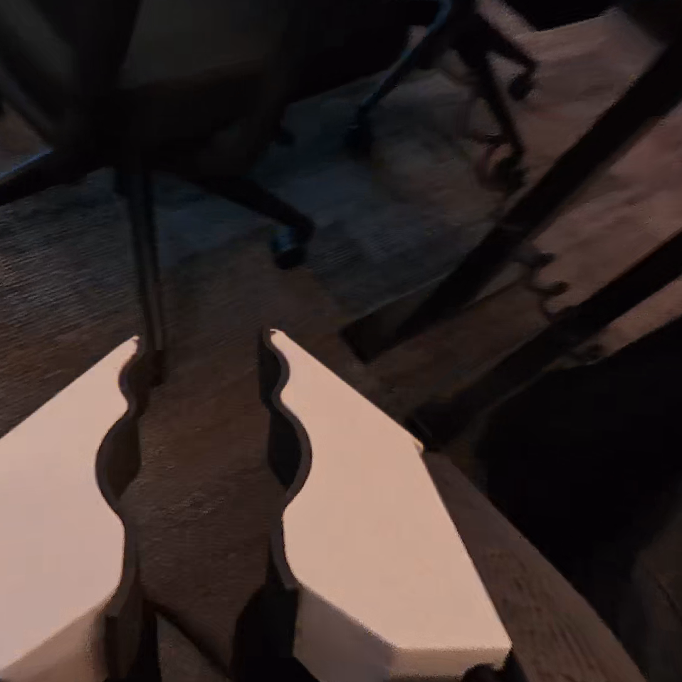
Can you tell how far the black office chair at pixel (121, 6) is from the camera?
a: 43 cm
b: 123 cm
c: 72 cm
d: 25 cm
a: 43 cm
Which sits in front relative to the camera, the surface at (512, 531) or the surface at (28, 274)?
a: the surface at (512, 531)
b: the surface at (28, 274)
a: the surface at (512, 531)
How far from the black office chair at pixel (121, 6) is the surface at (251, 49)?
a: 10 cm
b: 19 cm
b: 19 cm
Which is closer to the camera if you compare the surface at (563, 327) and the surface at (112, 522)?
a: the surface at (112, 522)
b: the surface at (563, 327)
a: the surface at (112, 522)
